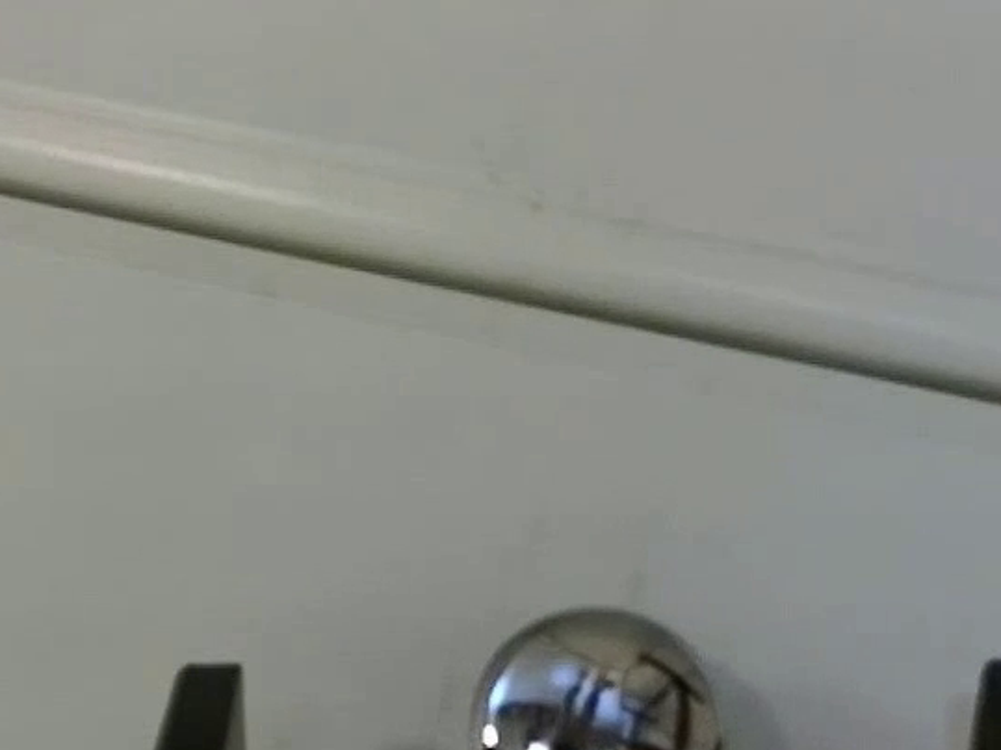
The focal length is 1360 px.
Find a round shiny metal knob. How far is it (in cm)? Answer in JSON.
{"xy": [595, 698], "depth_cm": 17.0}
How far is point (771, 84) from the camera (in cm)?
22.6
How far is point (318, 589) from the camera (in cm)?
19.7
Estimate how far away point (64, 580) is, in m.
0.203
